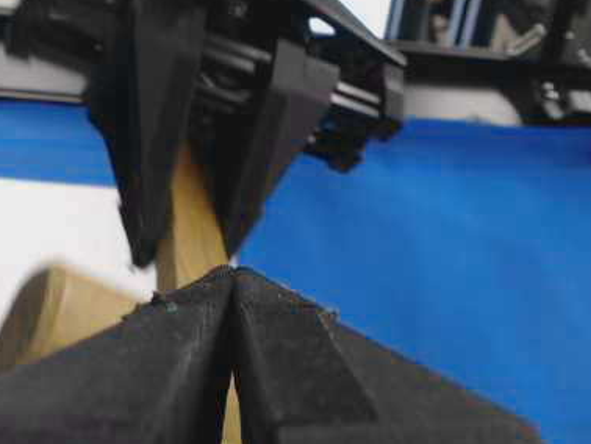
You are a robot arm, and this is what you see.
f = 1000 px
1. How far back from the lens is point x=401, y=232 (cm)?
~67.2 cm
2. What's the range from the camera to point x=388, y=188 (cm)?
~72.0 cm
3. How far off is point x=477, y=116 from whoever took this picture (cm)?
~84.7 cm
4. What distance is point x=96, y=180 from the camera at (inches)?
~26.7 in
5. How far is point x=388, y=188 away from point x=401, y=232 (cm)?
~5.7 cm
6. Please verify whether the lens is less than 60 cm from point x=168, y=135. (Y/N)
Y
